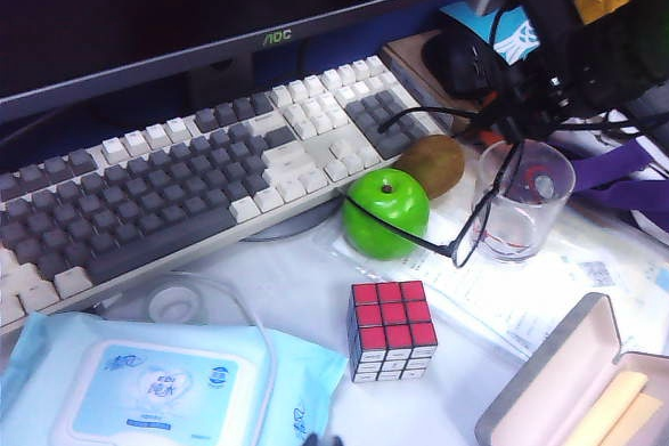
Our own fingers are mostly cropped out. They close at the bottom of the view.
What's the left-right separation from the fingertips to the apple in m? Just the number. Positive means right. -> 0.016
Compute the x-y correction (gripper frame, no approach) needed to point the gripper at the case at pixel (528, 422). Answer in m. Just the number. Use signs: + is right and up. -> 0.126, -0.241
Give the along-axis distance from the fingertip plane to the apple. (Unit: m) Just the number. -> 0.345
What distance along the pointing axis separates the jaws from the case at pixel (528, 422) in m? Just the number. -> 0.218
